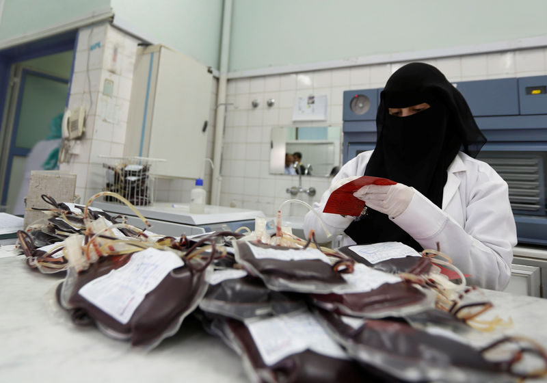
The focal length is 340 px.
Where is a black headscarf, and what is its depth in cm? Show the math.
Pixel: (416, 143)
Endpoints: (379, 241), (442, 74)
Size in pixels = sqrt((442 - 379)^2 + (241 - 74)^2) = 178 px
True size: about 62.1 cm
Distance = focal length * true size / size in pixels = 340 * 62.1 / 178 = 118.6 cm
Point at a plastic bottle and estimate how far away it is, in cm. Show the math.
Pixel: (197, 198)
Endpoints: (196, 213), (199, 178)
Size in pixels = sqrt((199 - 196)^2 + (213 - 178)^2) = 35 px
True size: about 17.4 cm
Distance = focal length * true size / size in pixels = 340 * 17.4 / 35 = 169.0 cm
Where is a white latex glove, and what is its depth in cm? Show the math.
Pixel: (386, 197)
Endpoints: (353, 195), (411, 200)
Size in pixels = sqrt((411 - 353)^2 + (200 - 195)^2) = 58 px
True size: about 16.4 cm
Distance = focal length * true size / size in pixels = 340 * 16.4 / 58 = 96.1 cm
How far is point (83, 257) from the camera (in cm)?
62.4
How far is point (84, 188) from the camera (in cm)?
201.5
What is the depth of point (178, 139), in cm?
224.9
